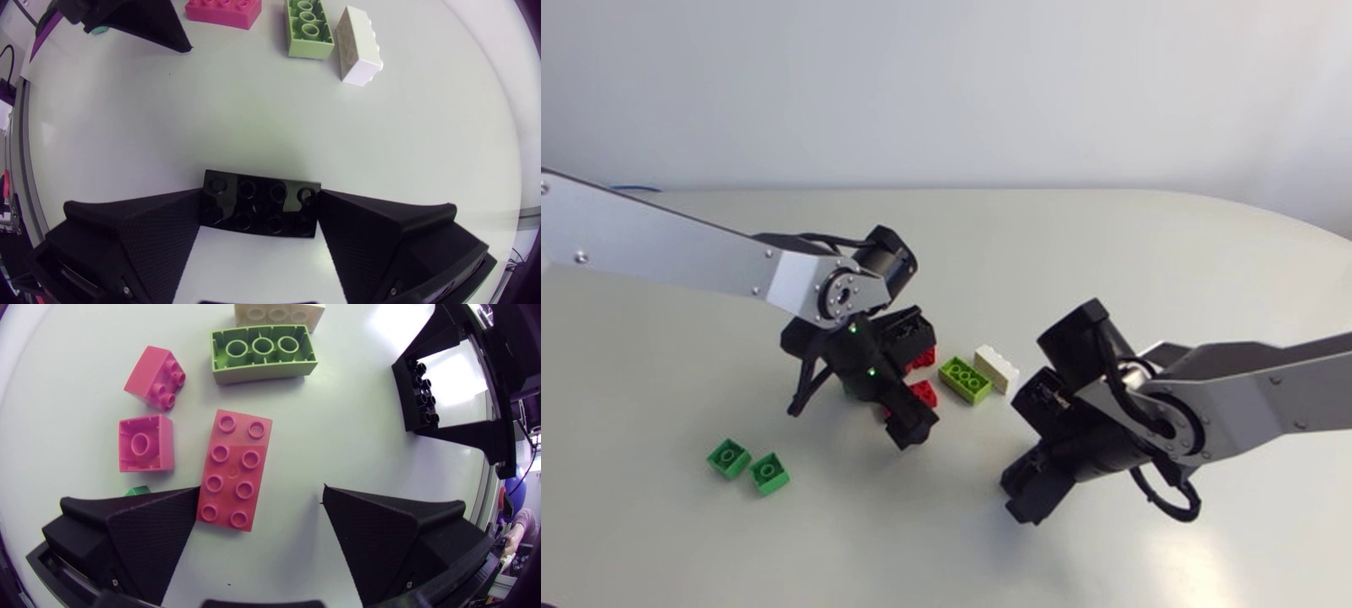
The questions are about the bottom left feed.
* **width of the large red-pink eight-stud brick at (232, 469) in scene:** 1 inch
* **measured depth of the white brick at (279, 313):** 4 inches
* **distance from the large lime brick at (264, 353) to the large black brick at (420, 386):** 5 inches
